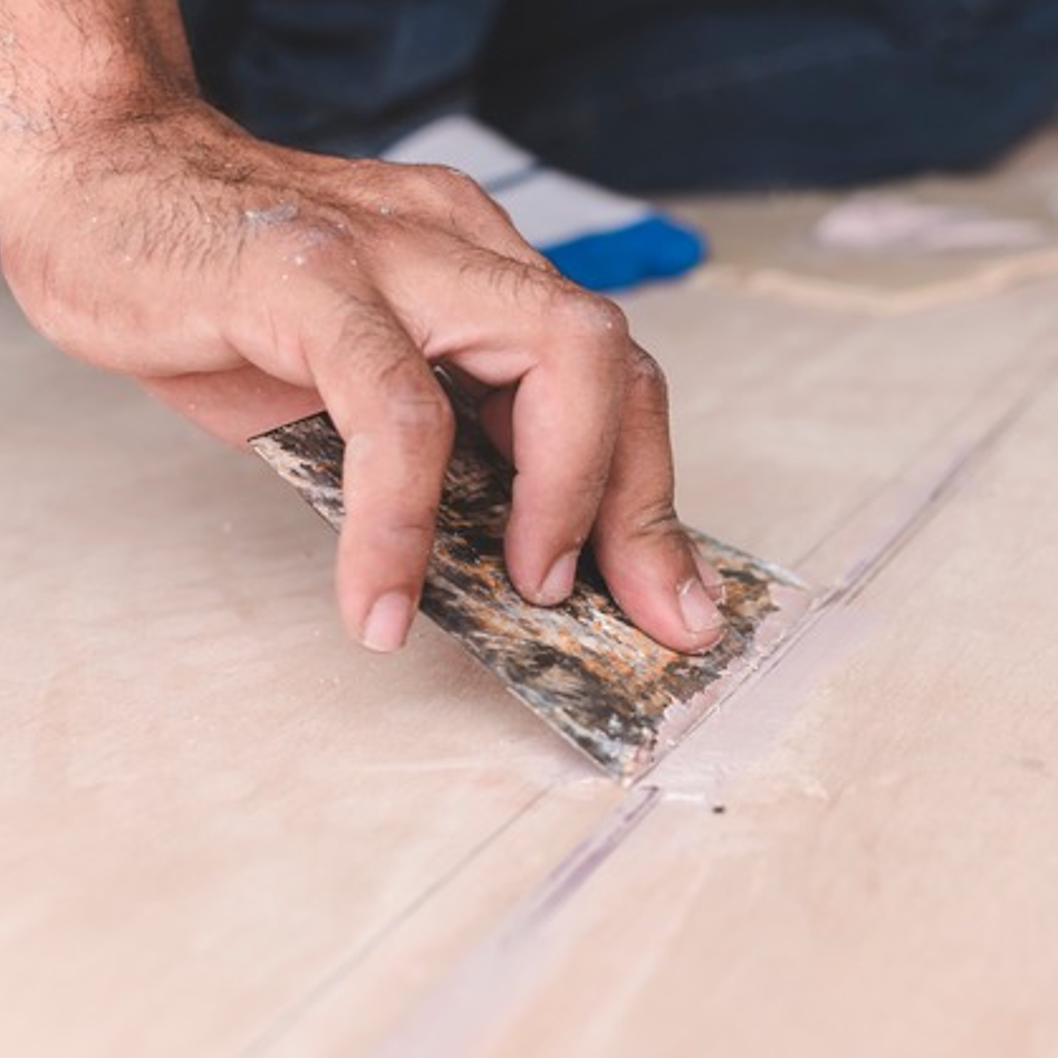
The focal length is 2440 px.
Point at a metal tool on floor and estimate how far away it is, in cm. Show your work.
Position in the image: (571, 635)
Edges: (253, 443), (728, 695)
Apparent span = sqrt((728 - 253)^2 + (695 - 443)^2) = 538 px
Physical span ≈ 10.0 cm
Distance from the camera = focal length * physical span / apparent span = 2440 * 10.0 / 538 = 45.4 cm
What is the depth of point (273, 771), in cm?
43.5
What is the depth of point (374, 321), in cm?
42.3
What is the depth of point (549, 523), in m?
0.444
